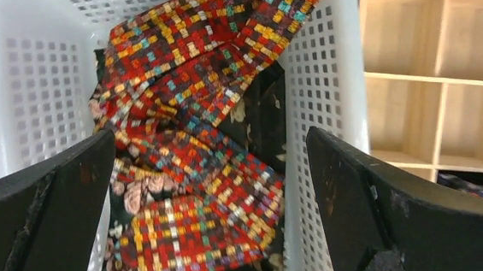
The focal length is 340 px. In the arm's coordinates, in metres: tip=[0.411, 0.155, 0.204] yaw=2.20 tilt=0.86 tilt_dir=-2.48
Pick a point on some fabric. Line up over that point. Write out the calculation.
Fabric: pixel (170, 87)
Spot straight below the gripper: (219, 111)
Gap right in the image ≈ -0.044 m
Gap up in the image ≈ 0.022 m
Image right, in the arm's axes = (cos(yaw), sin(yaw)) = (cos(2.20), sin(2.20)) = (-0.589, 0.808)
Image up, in the arm's axes = (-sin(yaw), cos(yaw)) = (-0.808, -0.589)
Move = gap right × image right + gap up × image up = -0.044 × (-0.589, 0.808) + 0.022 × (-0.808, -0.589) = (0.008, -0.049) m
Target = tip + move = (0.411, 0.155) + (0.008, -0.049) = (0.419, 0.106) m
Distance to move = √(0.008² + (-0.049)²) = 0.050 m
Lined up before moving (within 0.02 m)? 0.050 ≥ 0.02, so no
